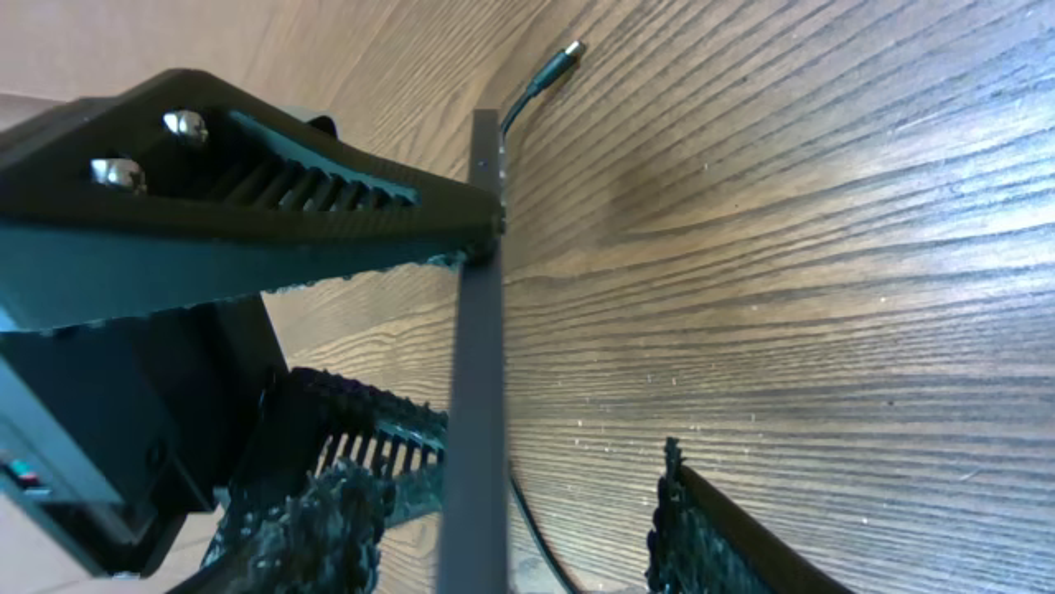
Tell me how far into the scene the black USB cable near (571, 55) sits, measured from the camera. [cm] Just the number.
24.5
